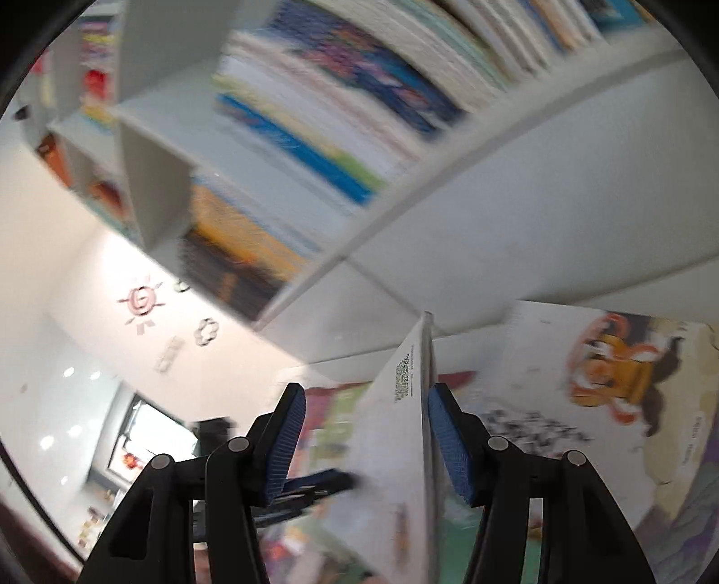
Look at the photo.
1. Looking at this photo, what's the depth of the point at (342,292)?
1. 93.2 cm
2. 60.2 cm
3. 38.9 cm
3
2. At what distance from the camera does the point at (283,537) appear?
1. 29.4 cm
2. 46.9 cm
1
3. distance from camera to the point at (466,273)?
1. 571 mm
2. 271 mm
2
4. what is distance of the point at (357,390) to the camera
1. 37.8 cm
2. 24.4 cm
1
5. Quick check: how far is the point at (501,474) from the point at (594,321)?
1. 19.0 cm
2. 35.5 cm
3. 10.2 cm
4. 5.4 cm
1
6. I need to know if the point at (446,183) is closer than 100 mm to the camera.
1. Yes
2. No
2
